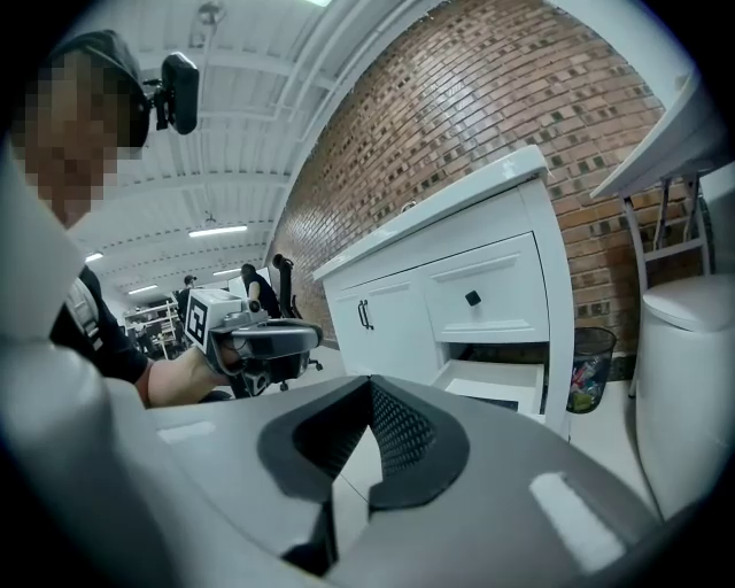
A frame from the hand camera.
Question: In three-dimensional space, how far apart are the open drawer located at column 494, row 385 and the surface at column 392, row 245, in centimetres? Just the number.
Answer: 49

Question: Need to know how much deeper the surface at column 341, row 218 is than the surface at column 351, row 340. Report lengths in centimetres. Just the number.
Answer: 71

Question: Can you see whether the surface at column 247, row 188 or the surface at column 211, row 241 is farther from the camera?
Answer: surface at column 211, row 241

